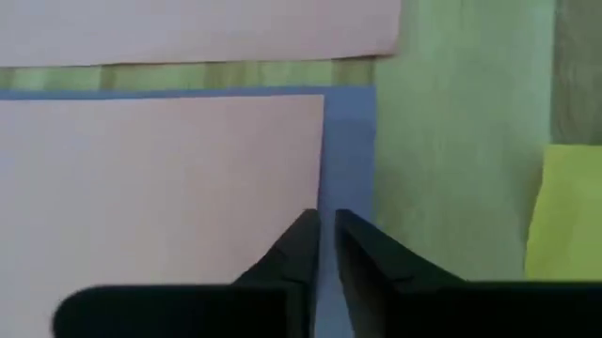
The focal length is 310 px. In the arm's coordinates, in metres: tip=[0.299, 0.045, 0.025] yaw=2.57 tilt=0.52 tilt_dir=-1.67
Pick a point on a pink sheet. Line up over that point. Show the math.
Pink sheet: pixel (292, 27)
Where the gripper would land: (346, 219)
Gap right in the image ≈ -0.027 m
Gap up in the image ≈ 0.103 m
Image right, in the arm's axes = (cos(yaw), sin(yaw)) = (cos(2.57), sin(2.57)) = (-0.841, 0.541)
Image up, in the arm's axes = (-sin(yaw), cos(yaw)) = (-0.541, -0.841)
Move = gap right × image right + gap up × image up = -0.027 × (-0.841, 0.541) + 0.103 × (-0.541, -0.841) = (-0.033, -0.101) m
Target = tip + move = (0.299, 0.045) + (-0.033, -0.101) = (0.266, -0.056) m
Length of the move = √((-0.033)² + (-0.101)²) = 0.106 m
Lined up before the move (within 0.02 m)? 0.106 ≥ 0.02, so no
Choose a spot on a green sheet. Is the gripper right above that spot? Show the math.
Green sheet: pixel (463, 84)
Where the gripper would land: (346, 219)
Gap right in the image ≈ 0.057 m
Gap up in the image ≈ 0.064 m
Image right, in the arm's axes = (cos(yaw), sin(yaw)) = (cos(2.57), sin(2.57)) = (-0.841, 0.541)
Image up, in the arm's axes = (-sin(yaw), cos(yaw)) = (-0.541, -0.841)
Move = gap right × image right + gap up × image up = 0.057 × (-0.841, 0.541) + 0.064 × (-0.541, -0.841) = (-0.083, -0.023) m
Target = tip + move = (0.299, 0.045) + (-0.083, -0.023) = (0.216, 0.022) m
Length of the move = √((-0.083)² + (-0.023)²) = 0.086 m
Lined up (within 0.02 m)? 0.086 ≥ 0.02, so no
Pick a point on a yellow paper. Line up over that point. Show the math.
Yellow paper: pixel (565, 233)
Where the gripper would land: (346, 219)
Gap right in the image ≈ 0.091 m
Gap up in the image ≈ -0.005 m
Image right, in the arm's axes = (cos(yaw), sin(yaw)) = (cos(2.57), sin(2.57)) = (-0.841, 0.541)
Image up, in the arm's axes = (-sin(yaw), cos(yaw)) = (-0.541, -0.841)
Move = gap right × image right + gap up × image up = 0.091 × (-0.841, 0.541) + (-0.005) × (-0.541, -0.841) = (-0.074, 0.053) m
Target = tip + move = (0.299, 0.045) + (-0.074, 0.053) = (0.225, 0.098) m
Length of the move = √((-0.074)² + 0.053²) = 0.091 m
Lined up before the move (within 0.02 m)? 0.091 ≥ 0.02, so no
